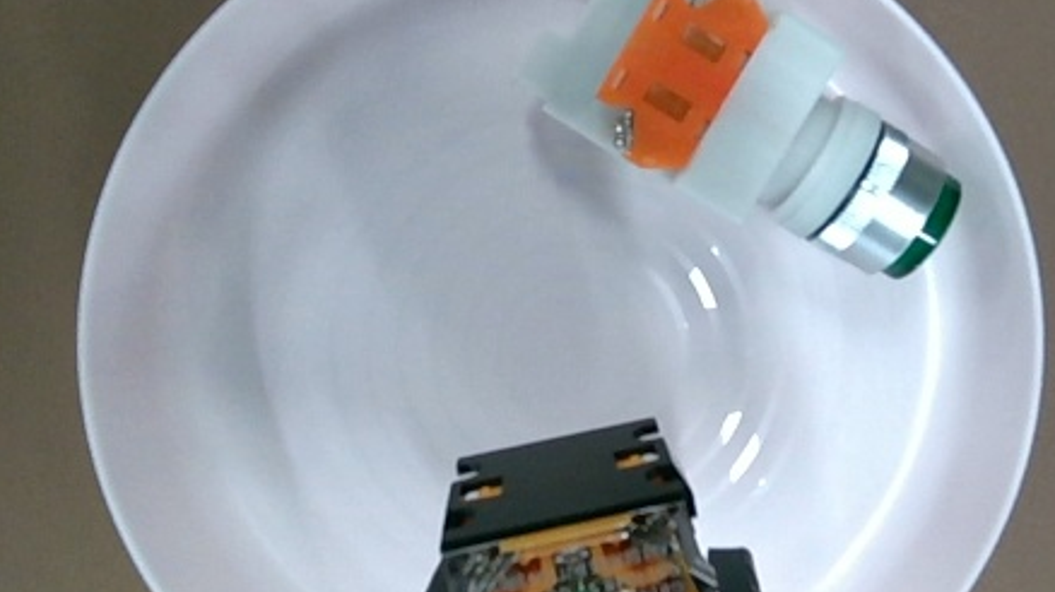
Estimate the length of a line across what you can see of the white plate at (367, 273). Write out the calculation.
Physical span ≈ 18.1 cm
Opposite edges: (80, 301), (1033, 267)
Span in the image = √((1033 - 80)² + (301 - 267)²) = 954 px
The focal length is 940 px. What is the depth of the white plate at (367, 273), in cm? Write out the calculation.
Distance = focal length × physical span / span in the image = 940 × 18.1 / 954 = 17.8 cm
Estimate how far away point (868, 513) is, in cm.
20.0
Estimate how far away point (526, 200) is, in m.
0.190
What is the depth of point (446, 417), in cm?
19.4
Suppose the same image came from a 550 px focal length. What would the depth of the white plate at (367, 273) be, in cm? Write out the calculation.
Distance = focal length × physical span / span in the image = 550 × 18.1 / 954 = 10.4 cm
